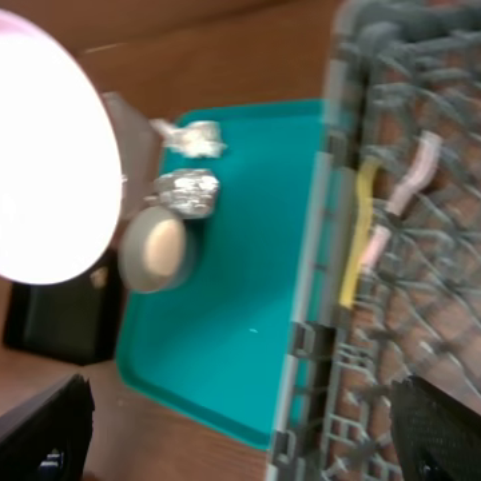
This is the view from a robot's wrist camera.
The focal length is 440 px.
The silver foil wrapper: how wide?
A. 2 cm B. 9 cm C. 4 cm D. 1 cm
B. 9 cm
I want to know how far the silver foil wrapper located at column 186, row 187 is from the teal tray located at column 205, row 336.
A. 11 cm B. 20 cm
B. 20 cm
